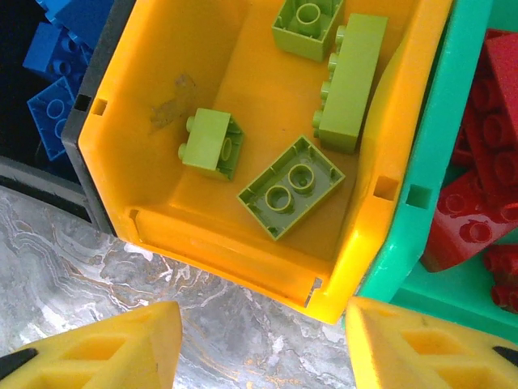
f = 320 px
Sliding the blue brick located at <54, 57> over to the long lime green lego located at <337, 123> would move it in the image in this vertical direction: down.
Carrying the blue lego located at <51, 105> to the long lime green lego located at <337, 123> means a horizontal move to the right in the frame.
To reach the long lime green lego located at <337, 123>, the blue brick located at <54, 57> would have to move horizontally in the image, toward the right.
